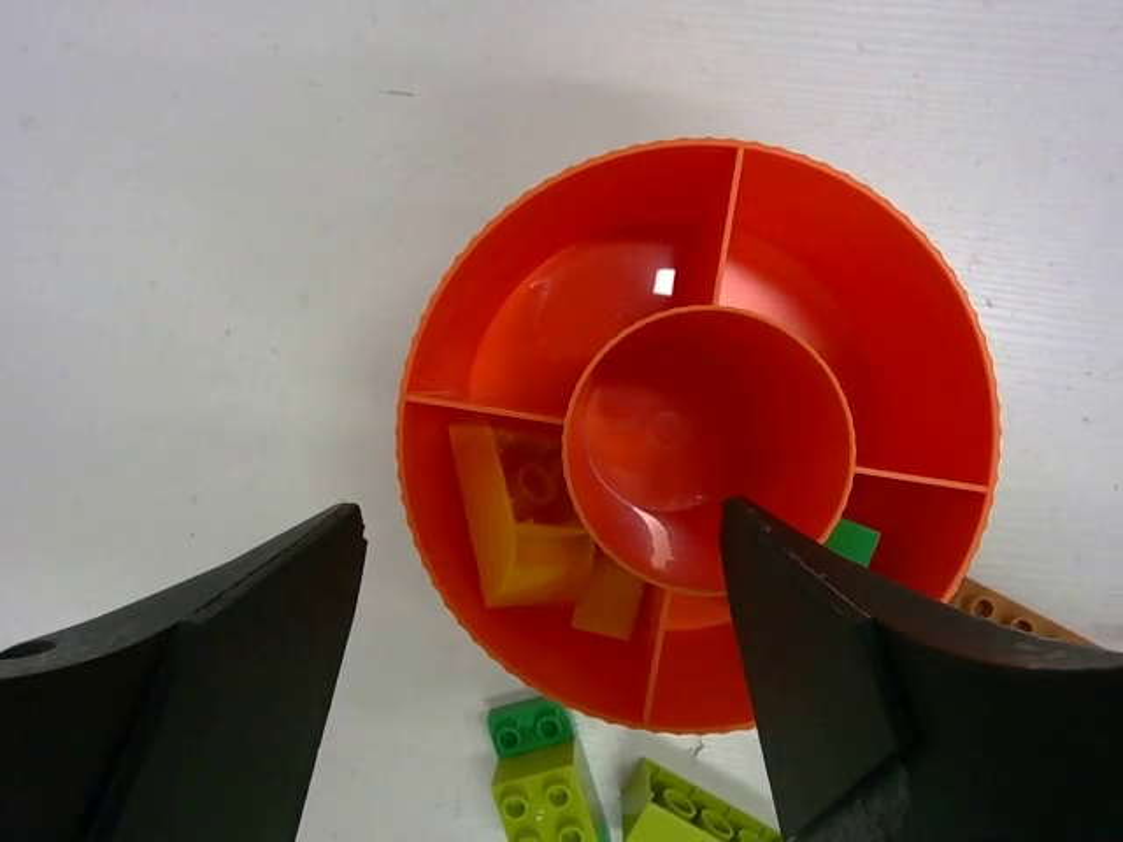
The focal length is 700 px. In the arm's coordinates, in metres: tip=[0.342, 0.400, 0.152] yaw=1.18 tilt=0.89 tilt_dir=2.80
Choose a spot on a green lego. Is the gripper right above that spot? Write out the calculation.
Green lego: pixel (855, 542)
Spot straight below the gripper: (560, 494)
Gap right in the picture: about 0.082 m
Gap up in the picture: about -0.014 m
Picture right, in the arm's axes = (cos(yaw), sin(yaw)) = (cos(1.18), sin(1.18)) = (0.381, 0.925)
Picture up, in the arm's axes = (-sin(yaw), cos(yaw)) = (-0.925, 0.381)
Move = gap right * picture right + gap up * picture up = 0.082 * (0.381, 0.925) + (-0.014) * (-0.925, 0.381) = (0.044, 0.071) m
Goal = tip + move = (0.342, 0.400) + (0.044, 0.071) = (0.386, 0.471) m
Distance to move = sqrt(0.044^2 + 0.071^2) = 0.084 m
Lined up (within 0.02 m)? 0.084 >= 0.02, so no
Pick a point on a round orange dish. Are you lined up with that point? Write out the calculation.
Round orange dish: pixel (529, 299)
Spot straight below the gripper: (560, 494)
Gap right in the picture: about -0.013 m
Gap up in the picture: about 0.066 m
Picture right, in the arm's axes = (cos(yaw), sin(yaw)) = (cos(1.18), sin(1.18)) = (0.381, 0.925)
Picture up, in the arm's axes = (-sin(yaw), cos(yaw)) = (-0.925, 0.381)
Move = gap right * picture right + gap up * picture up = -0.013 * (0.381, 0.925) + 0.066 * (-0.925, 0.381) = (-0.066, 0.013) m
Goal = tip + move = (0.342, 0.400) + (-0.066, 0.013) = (0.276, 0.413) m
Distance to move = sqrt((-0.066)^2 + 0.013^2) = 0.067 m
Lined up (within 0.02 m)? 0.067 >= 0.02, so no
